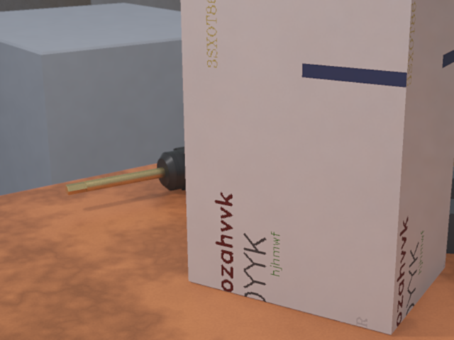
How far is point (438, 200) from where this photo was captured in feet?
0.99

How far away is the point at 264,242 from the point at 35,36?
123.0 cm

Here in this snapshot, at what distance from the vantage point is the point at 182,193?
1.392 ft

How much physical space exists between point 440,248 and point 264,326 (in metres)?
0.09

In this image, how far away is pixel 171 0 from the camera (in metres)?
3.48

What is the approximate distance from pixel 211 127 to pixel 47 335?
0.317 feet

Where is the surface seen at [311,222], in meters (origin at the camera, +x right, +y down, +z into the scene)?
(0.031, 0.019, 0.280)

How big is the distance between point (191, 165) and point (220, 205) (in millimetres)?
19

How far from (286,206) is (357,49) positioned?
0.211 ft

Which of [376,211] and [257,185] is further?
[257,185]

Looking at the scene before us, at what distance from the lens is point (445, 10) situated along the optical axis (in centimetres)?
27.3

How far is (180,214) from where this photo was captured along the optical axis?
0.39 metres

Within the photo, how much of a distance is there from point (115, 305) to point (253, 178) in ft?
0.24

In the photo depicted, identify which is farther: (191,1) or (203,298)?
(203,298)

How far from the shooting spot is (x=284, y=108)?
0.897 ft

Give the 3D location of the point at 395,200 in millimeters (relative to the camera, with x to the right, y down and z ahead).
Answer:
(57, 10, 261)

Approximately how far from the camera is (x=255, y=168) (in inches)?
11.28

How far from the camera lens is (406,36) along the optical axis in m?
0.24

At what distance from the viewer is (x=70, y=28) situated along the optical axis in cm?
153.7

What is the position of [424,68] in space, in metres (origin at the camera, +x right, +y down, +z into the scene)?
(0.067, -0.034, 0.262)

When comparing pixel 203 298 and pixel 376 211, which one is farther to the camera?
pixel 203 298
